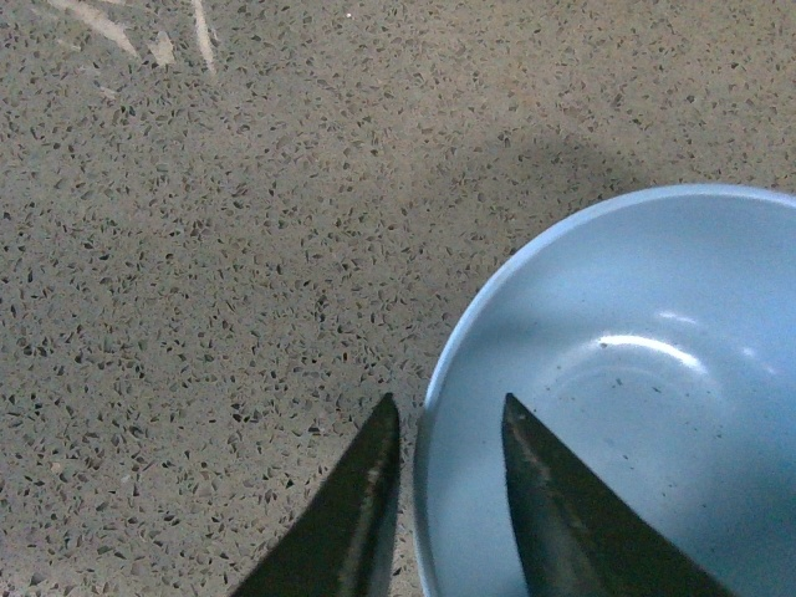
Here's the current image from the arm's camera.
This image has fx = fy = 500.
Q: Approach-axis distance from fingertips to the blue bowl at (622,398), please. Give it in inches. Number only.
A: 1.5
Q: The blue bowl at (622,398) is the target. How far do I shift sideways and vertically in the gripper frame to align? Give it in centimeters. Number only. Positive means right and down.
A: +5.9, +3.0
